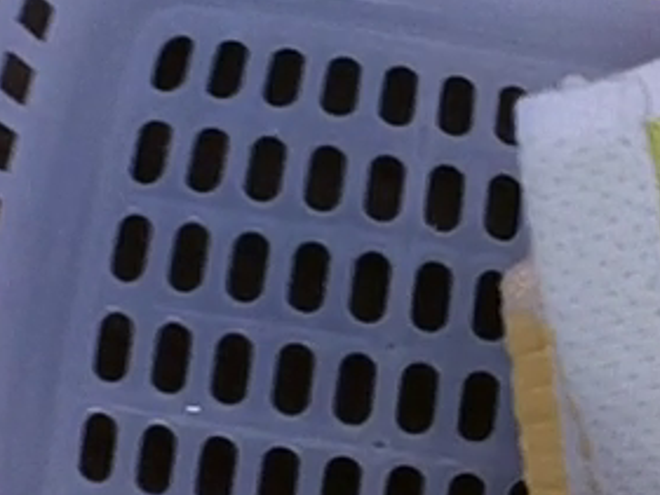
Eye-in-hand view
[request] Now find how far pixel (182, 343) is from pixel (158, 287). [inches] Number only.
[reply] 0.4
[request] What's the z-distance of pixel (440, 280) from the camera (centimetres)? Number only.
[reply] 12.3
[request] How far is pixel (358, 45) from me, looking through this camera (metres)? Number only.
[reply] 0.127
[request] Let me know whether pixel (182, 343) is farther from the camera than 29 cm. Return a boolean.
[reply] False
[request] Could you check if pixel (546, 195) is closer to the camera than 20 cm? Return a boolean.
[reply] True
